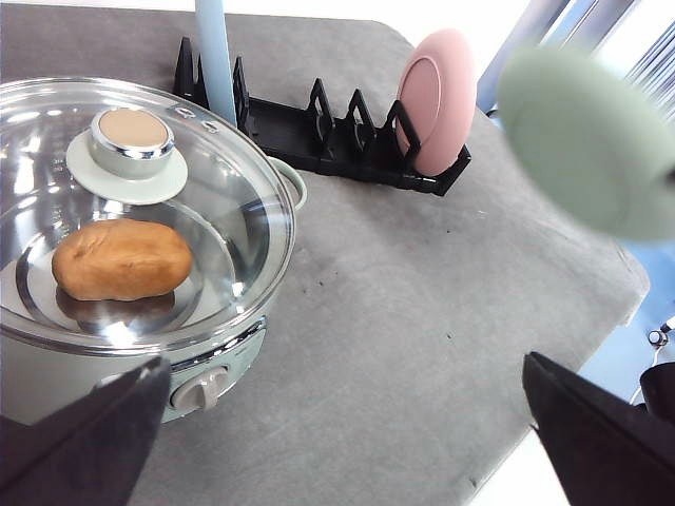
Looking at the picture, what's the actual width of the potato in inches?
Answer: Roughly 2.4 inches
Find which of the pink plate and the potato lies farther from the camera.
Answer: The pink plate
